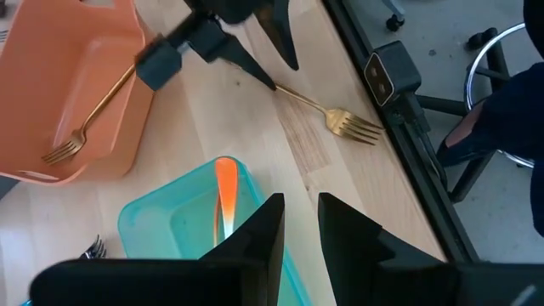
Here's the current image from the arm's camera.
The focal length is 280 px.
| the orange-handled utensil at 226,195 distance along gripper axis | 0.12 meters |
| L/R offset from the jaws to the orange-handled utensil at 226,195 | 0.05 meters left |
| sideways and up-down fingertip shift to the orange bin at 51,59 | 0.28 meters left, 0.05 meters up |
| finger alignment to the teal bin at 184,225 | 0.11 meters left, 0.12 meters down |
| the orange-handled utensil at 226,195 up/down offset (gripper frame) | 0.06 meters down |
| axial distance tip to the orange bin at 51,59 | 0.25 meters |
